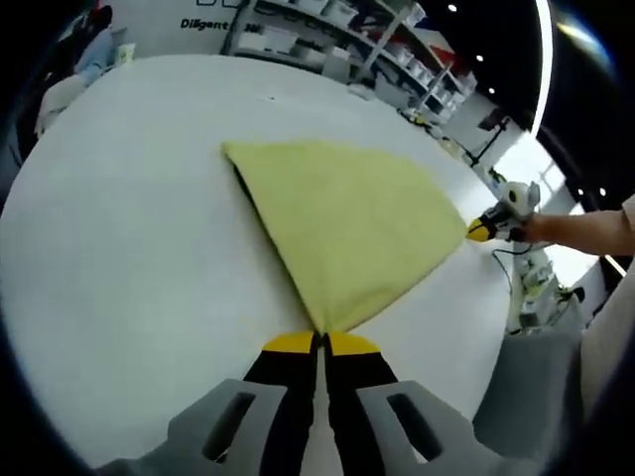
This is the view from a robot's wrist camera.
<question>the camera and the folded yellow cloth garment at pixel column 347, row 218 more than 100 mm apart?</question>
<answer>Yes.</answer>
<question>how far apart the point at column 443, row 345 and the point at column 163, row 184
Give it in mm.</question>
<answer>That's roughly 303 mm.</answer>
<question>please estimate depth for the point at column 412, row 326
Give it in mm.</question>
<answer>166 mm, roughly.</answer>
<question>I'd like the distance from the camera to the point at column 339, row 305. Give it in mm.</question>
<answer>It's 144 mm away.</answer>
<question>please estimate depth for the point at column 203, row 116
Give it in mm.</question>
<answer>About 221 mm from the camera.</answer>
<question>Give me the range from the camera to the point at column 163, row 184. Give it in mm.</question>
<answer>Looks like 139 mm.</answer>
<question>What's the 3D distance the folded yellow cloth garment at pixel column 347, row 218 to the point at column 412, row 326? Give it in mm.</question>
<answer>roughly 119 mm</answer>
